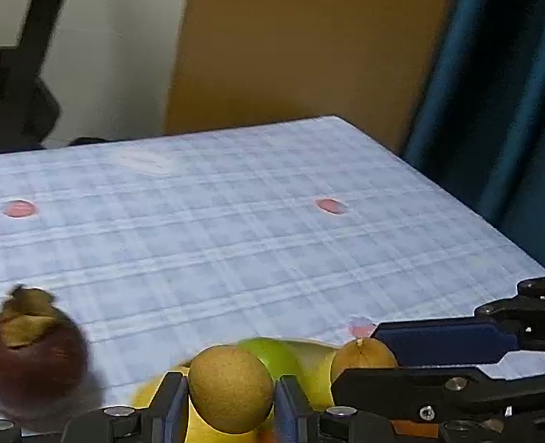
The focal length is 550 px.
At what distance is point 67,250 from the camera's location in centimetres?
32.5

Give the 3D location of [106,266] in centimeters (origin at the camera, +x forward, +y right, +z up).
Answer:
(32.3, -10.0, -2.7)

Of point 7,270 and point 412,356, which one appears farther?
point 7,270

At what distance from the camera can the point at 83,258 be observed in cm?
32.3

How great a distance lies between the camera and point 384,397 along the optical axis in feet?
0.58

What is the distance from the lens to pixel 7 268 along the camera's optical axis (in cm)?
29.8

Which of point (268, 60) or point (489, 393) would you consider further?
point (268, 60)

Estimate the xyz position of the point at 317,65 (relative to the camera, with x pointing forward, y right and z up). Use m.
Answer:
(0.621, 0.053, 0.181)

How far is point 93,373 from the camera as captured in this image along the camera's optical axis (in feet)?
0.83

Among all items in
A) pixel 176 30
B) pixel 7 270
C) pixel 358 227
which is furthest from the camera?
pixel 176 30

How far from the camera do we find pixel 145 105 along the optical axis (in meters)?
1.20

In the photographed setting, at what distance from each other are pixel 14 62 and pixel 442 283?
799 millimetres

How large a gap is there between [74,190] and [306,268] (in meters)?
0.18

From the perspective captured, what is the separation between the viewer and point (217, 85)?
24.62 inches

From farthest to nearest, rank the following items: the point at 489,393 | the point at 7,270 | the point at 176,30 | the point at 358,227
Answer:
the point at 176,30 > the point at 358,227 > the point at 7,270 > the point at 489,393

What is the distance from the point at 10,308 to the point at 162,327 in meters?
0.10

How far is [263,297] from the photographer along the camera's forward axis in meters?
0.33

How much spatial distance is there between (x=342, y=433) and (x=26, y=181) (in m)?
0.35

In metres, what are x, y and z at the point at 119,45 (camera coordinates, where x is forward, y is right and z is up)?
(1.116, -0.323, 0.383)

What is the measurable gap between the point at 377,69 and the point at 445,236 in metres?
0.26

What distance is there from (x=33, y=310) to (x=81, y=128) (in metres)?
1.07

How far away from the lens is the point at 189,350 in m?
0.28

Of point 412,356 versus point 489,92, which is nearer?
point 412,356
